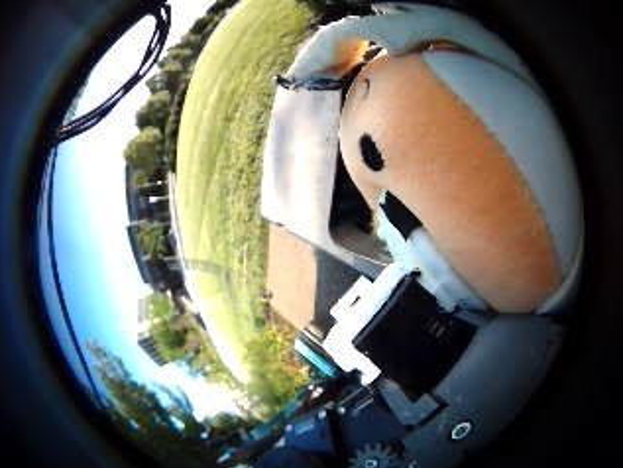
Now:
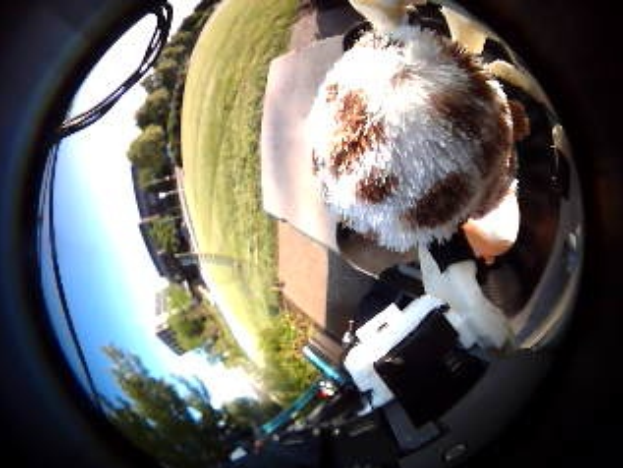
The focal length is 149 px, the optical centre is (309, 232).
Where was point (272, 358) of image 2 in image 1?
[257, 370]
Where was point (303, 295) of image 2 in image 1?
[291, 307]
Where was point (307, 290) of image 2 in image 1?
[295, 301]
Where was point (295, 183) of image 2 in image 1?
[293, 191]
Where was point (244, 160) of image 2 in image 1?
[241, 171]
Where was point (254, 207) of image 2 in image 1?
[246, 217]
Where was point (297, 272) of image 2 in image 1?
[286, 283]
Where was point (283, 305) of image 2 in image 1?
[270, 317]
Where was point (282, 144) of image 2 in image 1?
[283, 157]
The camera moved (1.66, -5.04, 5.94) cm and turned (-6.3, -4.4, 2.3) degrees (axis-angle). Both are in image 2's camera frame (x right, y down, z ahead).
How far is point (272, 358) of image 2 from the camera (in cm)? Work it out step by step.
Match in image 1: (257, 370)
Lens distortion: too large to triangulate
Depth ≈ 152.1 cm
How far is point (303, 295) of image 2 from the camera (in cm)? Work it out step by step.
Match in image 1: (291, 307)
Lens distortion: small
Without the rotation = (291, 307) rotated by (6.3, 4.4, -2.3) degrees = (306, 288)
Shift in y = 288 - 295 = -7 px, too small to triangulate
Depth ≈ 169.1 cm
